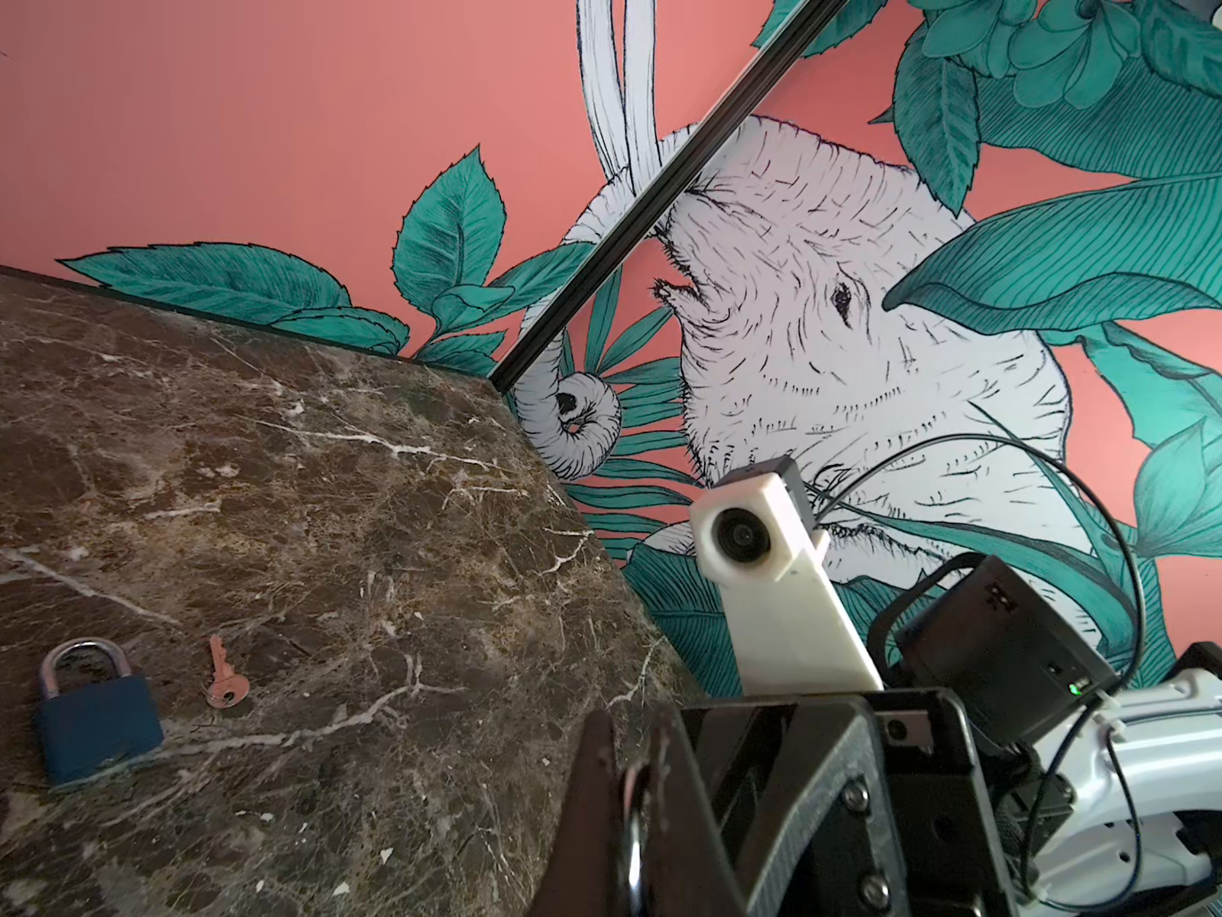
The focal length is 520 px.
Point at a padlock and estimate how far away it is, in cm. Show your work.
Location: (97, 724)
Edge pixels: (71, 640), (108, 763)
Size in the image = √((108 - 71)² + (763 - 640)²) = 128 px
True size ≈ 6.4 cm
Depth = focal length × true size / size in the image = 520 × 6.4 / 128 = 26.0 cm
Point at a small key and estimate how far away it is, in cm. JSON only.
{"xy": [229, 685], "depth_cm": 29.7}
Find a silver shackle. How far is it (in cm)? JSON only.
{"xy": [102, 644], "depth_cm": 26.5}
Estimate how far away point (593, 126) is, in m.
0.666
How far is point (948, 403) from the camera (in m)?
0.674
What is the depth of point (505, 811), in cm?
37.9
